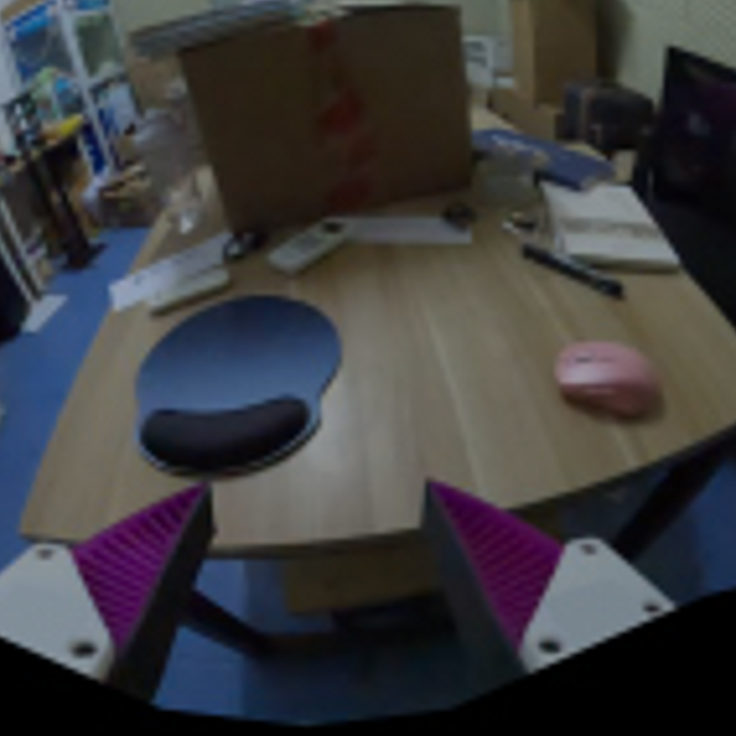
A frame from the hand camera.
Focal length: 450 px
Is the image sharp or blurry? The image is blurry and low in detail.
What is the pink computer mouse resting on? It is resting directly on the wooden desktop.
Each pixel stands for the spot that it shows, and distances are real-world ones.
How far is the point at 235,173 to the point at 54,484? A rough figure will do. 487 mm.
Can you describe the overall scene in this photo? A two-jawed gripper with purple ridged pads reaches toward a wooden desk in a cluttered room with a blue floor. The desk holds various items, including a mouse pad, a computer mouse, papers and a big cardboard box. More boxes and a dark screen can be seen around it.
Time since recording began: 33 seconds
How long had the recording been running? It had been running for 33 seconds.
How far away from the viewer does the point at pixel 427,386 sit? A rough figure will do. 421 mm.
